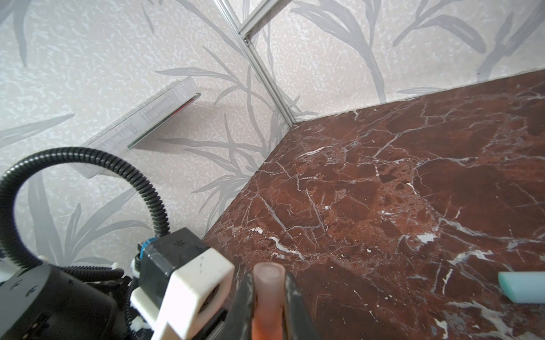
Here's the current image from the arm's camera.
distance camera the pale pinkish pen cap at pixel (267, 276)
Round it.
approx. 9 centimeters

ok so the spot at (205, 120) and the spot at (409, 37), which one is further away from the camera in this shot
the spot at (205, 120)

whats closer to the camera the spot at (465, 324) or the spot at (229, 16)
the spot at (465, 324)

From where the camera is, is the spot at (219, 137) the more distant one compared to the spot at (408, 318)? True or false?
true

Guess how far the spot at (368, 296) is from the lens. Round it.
approx. 27 centimeters

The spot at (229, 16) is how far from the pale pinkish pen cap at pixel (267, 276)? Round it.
approx. 85 centimeters

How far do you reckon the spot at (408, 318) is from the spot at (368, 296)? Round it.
approx. 5 centimeters

